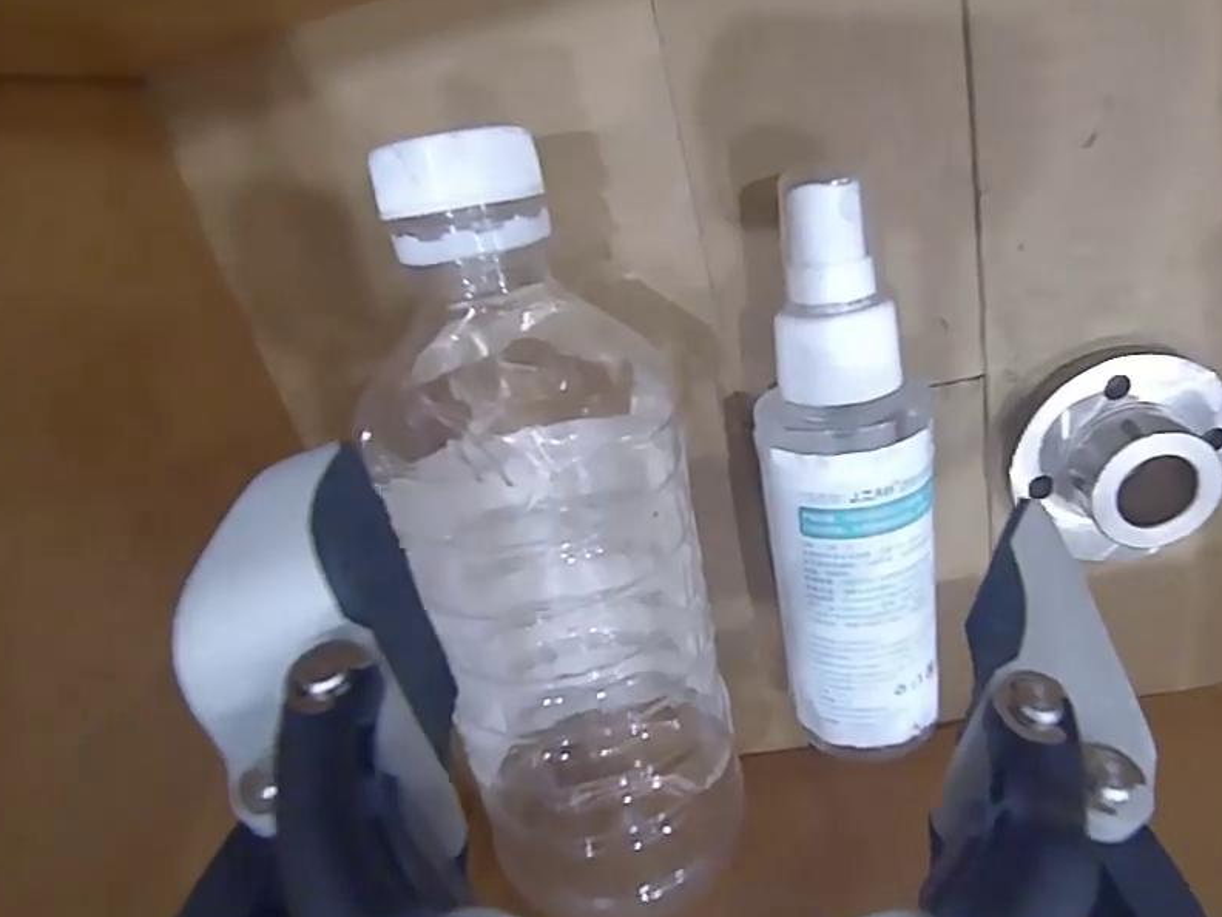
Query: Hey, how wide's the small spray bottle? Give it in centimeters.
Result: 3.7
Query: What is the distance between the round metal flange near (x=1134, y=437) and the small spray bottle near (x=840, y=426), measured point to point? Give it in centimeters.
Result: 6.9
